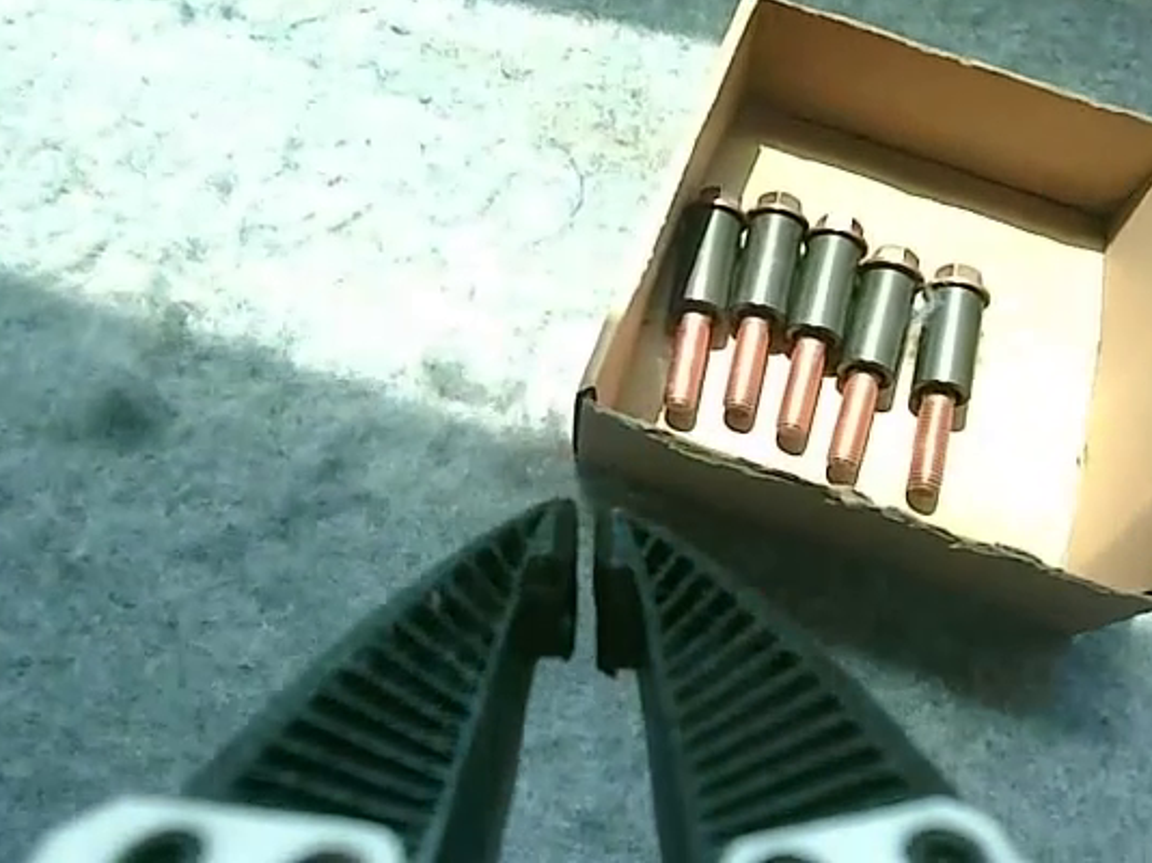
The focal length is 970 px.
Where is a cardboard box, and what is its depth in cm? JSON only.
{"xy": [961, 160], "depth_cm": 34.4}
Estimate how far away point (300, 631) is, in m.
0.257
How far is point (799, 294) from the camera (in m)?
0.303
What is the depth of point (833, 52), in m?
0.317
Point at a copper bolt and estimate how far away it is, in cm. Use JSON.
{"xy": [859, 387], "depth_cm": 29.8}
